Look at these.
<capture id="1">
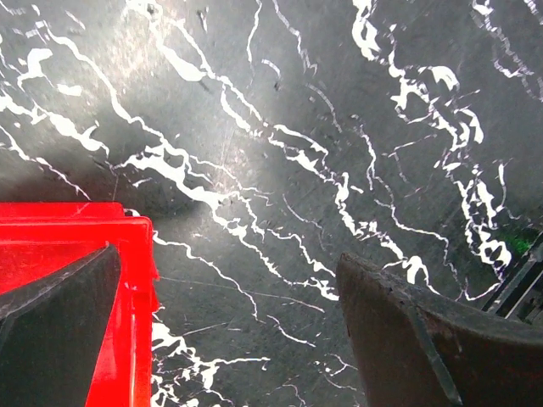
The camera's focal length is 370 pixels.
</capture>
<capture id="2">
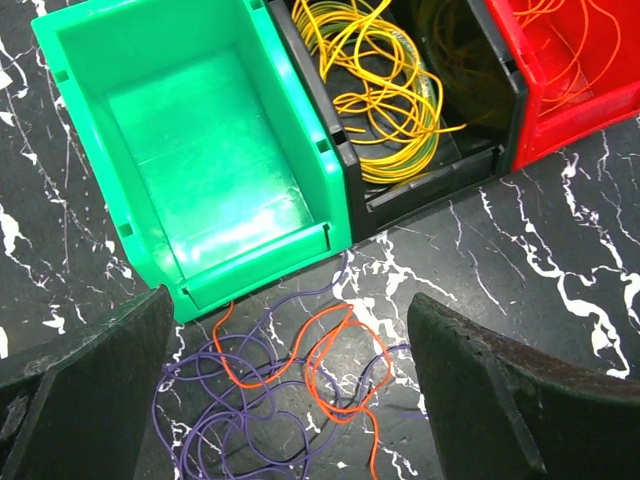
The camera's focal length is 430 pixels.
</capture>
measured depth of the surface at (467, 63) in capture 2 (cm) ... 28
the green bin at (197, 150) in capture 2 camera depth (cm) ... 30
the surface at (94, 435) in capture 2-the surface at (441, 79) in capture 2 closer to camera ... surface at (94, 435) in capture 2
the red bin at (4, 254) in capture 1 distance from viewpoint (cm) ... 19
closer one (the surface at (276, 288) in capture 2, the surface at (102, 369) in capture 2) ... surface at (102, 369) in capture 2
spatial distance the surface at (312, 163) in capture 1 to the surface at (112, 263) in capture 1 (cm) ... 16
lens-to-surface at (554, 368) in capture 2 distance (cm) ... 8
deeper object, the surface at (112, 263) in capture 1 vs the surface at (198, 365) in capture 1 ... surface at (198, 365) in capture 1
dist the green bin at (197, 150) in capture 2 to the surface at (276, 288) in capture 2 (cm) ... 11
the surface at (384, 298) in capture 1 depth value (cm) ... 10
